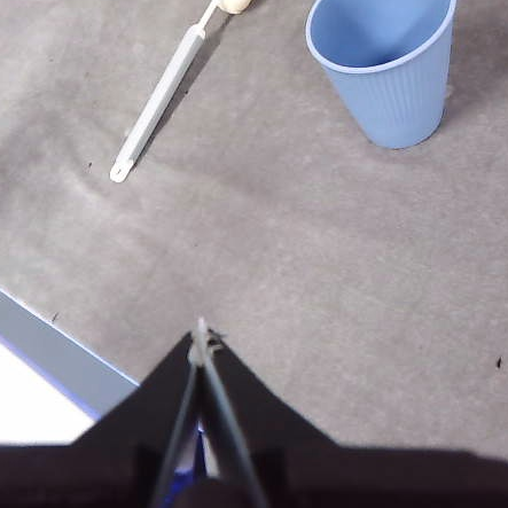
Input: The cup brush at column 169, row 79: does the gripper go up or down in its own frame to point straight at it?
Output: Up
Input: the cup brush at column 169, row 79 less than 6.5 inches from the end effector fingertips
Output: No
